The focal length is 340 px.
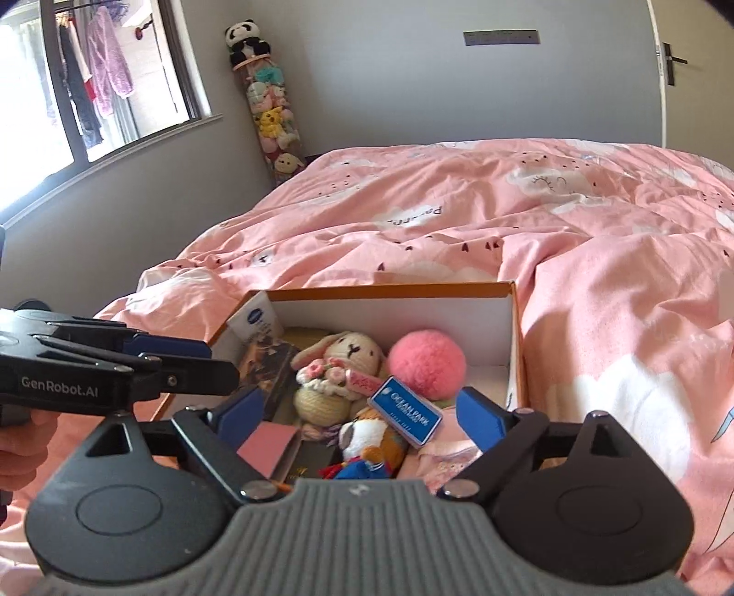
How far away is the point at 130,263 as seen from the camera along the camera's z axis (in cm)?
133.6

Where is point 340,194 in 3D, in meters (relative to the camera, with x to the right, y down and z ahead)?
(-0.050, -0.282, 0.816)

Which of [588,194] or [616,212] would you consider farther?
[588,194]

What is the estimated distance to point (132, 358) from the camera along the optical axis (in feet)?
0.416

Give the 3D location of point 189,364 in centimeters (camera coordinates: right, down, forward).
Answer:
(-8.1, 2.6, 14.7)

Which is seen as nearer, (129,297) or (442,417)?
(442,417)

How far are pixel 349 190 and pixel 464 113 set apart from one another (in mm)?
1344

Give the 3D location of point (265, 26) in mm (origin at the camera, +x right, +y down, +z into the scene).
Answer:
(-639, -1900, 1662)

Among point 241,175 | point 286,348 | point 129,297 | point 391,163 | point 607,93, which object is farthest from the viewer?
point 241,175

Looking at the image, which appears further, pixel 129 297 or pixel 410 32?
pixel 410 32

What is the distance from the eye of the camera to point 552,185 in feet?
2.078

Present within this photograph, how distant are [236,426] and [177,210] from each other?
71.18 inches

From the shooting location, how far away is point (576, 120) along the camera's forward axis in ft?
4.696

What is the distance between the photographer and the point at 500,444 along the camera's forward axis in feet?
0.233

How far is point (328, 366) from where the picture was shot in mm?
315

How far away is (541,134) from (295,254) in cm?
173.7

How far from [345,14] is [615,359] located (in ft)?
7.427

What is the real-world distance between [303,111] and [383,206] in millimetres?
1740

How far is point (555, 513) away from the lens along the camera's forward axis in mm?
43

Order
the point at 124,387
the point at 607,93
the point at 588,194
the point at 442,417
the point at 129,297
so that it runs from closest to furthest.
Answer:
the point at 124,387, the point at 442,417, the point at 129,297, the point at 588,194, the point at 607,93

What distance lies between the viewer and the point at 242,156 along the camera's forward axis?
1961 millimetres

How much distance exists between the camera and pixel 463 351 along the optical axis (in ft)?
1.168

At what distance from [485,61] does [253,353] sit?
197.1cm
